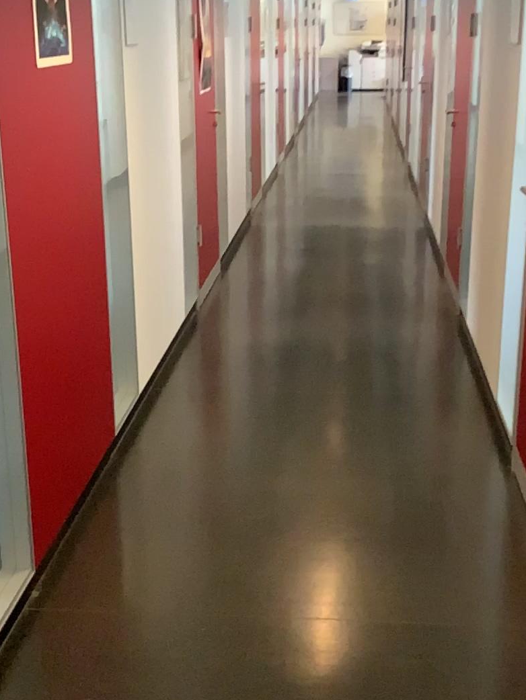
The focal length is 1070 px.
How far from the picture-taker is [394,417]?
14.5 feet

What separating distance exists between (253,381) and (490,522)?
161cm

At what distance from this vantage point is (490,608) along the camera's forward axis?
2975 mm

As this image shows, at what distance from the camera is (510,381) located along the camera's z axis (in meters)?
4.03

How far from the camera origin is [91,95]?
3.53 m

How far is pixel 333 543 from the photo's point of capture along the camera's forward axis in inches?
132

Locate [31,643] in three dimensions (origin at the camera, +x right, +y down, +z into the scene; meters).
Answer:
(-0.61, 0.78, 2.83)

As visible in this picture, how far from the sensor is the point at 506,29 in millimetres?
4309

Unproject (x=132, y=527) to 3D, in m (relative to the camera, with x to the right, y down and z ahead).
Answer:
(-0.42, 0.58, 3.46)

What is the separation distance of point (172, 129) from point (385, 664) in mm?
2947

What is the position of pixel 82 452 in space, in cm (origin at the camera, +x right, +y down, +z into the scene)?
(-61, 35, 362)

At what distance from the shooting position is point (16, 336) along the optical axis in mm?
2988

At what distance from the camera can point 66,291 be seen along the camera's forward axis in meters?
3.38

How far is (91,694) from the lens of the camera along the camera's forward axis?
2613mm
